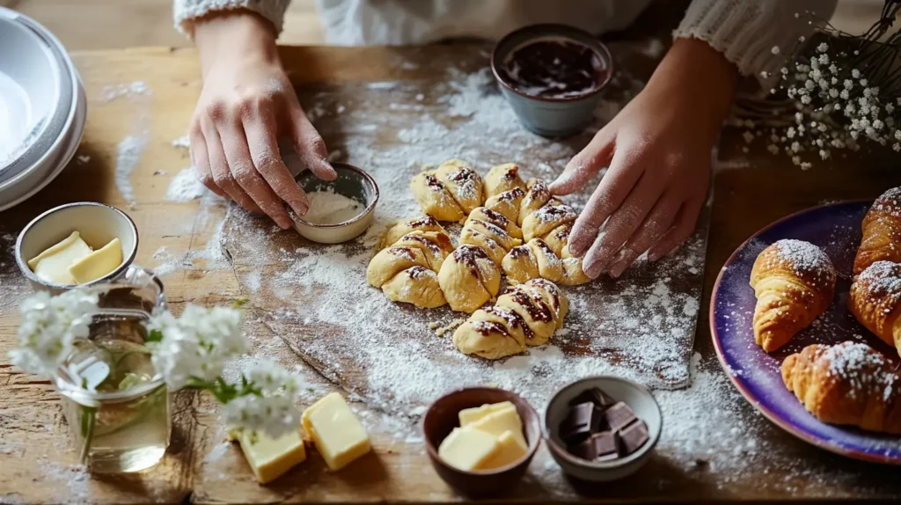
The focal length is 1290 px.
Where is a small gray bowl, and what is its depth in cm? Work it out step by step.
Pixel: (617, 394)
Edge pixels: (548, 449), (660, 406)
Span in the image = sqrt((660 - 548)**2 + (449 - 406)**2) = 120 px
Real span ~ 8.4 cm
Distance = focal length * real span / span in the image = 1290 * 8.4 / 120 = 90.3 cm
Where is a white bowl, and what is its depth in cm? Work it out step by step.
Pixel: (90, 231)
Edge pixels: (15, 249), (135, 226)
Span in the image = sqrt((135 - 15)**2 + (249 - 226)**2) = 122 px
Real span ~ 9.9 cm
Distance = focal length * real span / span in the image = 1290 * 9.9 / 122 = 104.7 cm
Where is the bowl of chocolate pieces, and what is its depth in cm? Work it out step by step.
Pixel: (602, 428)
Edge pixels: (545, 437), (662, 418)
Span in the image = sqrt((662 - 545)**2 + (437 - 418)**2) = 119 px
Real span ~ 8.4 cm
Distance = focal length * real span / span in the image = 1290 * 8.4 / 119 = 91.1 cm
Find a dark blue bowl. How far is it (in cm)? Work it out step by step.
Pixel: (546, 106)
Edge pixels: (526, 26), (574, 133)
Span in the image = sqrt((574 - 526)**2 + (133 - 26)**2) = 117 px
Real span ~ 10.8 cm
Distance = focal length * real span / span in the image = 1290 * 10.8 / 117 = 119.1 cm
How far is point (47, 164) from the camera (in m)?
1.127
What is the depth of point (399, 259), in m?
1.047
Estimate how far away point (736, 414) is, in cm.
96.3
